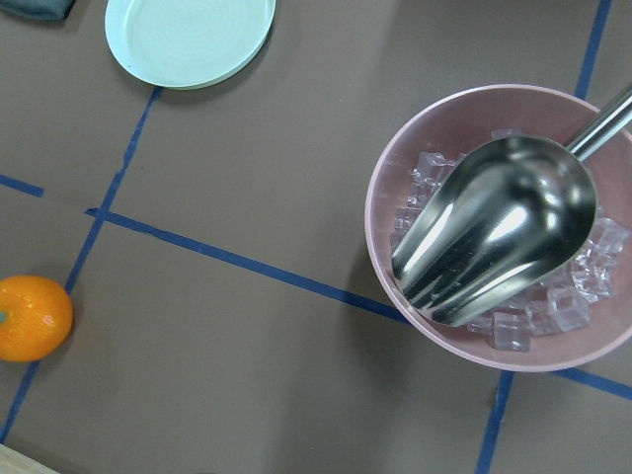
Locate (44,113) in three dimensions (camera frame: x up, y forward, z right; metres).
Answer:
(0.132, 0.491, -0.293)

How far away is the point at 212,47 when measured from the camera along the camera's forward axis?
0.478m

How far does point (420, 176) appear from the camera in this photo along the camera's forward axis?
377 millimetres

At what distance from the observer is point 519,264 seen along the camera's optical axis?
1.041 ft

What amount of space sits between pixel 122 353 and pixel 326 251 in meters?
0.210

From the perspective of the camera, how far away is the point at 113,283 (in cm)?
43.7

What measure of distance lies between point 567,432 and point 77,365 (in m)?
0.427

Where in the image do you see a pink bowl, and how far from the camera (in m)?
(373, 212), 0.336 m

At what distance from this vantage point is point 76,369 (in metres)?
0.422

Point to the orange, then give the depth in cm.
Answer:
[33, 318], 38.7 cm

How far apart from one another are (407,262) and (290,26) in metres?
0.293

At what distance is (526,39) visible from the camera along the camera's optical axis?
1.449 feet

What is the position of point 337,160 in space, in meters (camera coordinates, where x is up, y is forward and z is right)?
(0.072, 0.437, 0.019)

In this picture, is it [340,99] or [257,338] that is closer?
[257,338]

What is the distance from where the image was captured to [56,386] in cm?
42.1

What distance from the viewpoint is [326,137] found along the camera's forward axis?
1.455 ft

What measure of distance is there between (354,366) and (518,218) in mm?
182

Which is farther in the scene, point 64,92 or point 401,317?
point 64,92

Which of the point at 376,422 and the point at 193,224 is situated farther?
the point at 193,224
